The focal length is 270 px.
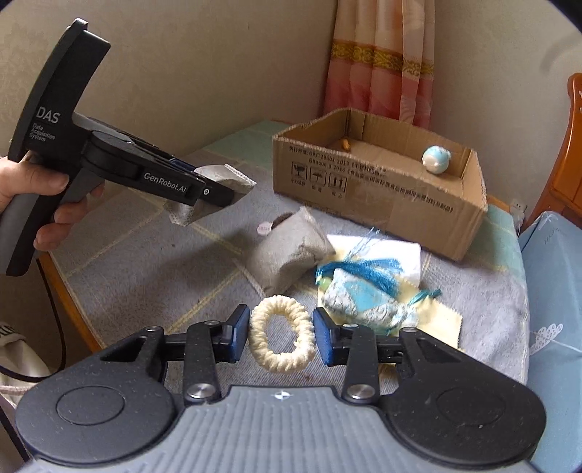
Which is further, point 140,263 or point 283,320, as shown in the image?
point 140,263

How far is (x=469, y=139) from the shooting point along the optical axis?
89.6 cm

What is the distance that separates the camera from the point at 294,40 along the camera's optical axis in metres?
0.550

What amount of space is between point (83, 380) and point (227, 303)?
0.591ft

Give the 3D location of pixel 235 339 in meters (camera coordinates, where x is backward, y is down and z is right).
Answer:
(-0.097, 0.034, -0.018)

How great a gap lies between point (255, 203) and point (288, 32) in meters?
0.521

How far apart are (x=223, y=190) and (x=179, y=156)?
33.3 cm

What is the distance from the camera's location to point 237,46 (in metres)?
0.430

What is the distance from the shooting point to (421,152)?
0.430 metres

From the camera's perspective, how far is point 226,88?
18.48 inches

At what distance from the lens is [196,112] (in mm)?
441

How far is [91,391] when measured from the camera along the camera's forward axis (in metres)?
0.047

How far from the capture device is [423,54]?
2.019 ft

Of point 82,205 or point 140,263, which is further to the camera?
point 140,263

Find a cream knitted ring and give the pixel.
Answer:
[282, 336]

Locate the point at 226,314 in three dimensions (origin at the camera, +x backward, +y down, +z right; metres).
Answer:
(-0.221, 0.054, -0.047)

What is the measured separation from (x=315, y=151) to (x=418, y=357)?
25.7 centimetres

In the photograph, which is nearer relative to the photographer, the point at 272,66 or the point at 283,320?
the point at 283,320
